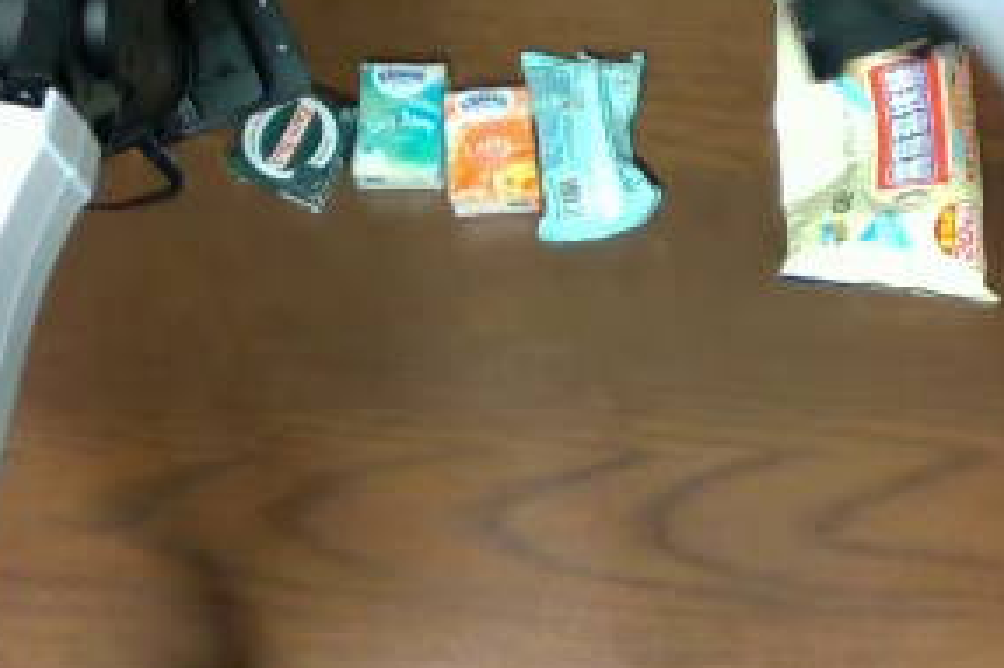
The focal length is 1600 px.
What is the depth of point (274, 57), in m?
0.672
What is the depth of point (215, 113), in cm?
64.9
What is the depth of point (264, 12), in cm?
67.1
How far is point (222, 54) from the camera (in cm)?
64.9
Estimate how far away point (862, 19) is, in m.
0.807
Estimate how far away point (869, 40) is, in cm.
80.5
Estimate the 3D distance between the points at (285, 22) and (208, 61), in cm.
4.1
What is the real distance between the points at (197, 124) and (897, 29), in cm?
35.4
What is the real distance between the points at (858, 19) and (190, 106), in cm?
34.3
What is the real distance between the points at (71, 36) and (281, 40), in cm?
21.0
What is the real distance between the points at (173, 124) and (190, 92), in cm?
1.5
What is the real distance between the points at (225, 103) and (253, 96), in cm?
1.2
